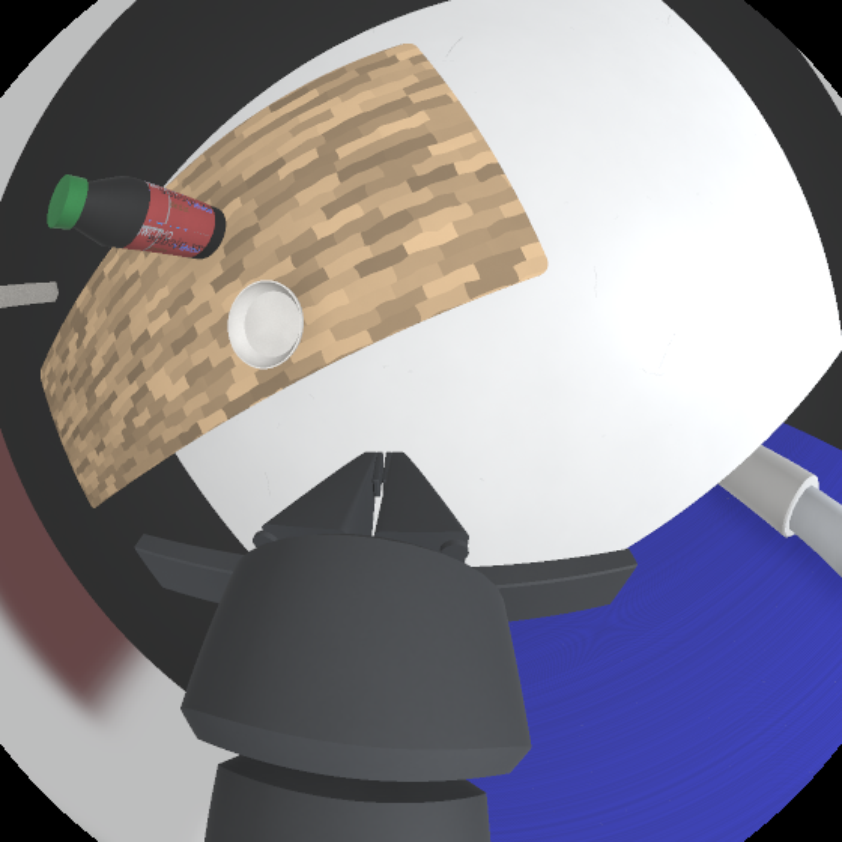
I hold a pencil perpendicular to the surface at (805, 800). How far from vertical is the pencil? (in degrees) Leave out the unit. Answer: 90
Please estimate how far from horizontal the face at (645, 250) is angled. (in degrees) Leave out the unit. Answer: 0
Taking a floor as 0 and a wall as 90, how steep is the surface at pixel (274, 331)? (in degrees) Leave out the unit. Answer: 0
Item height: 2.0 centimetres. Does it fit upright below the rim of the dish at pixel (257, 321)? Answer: Nope
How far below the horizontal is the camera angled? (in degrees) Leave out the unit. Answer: 73
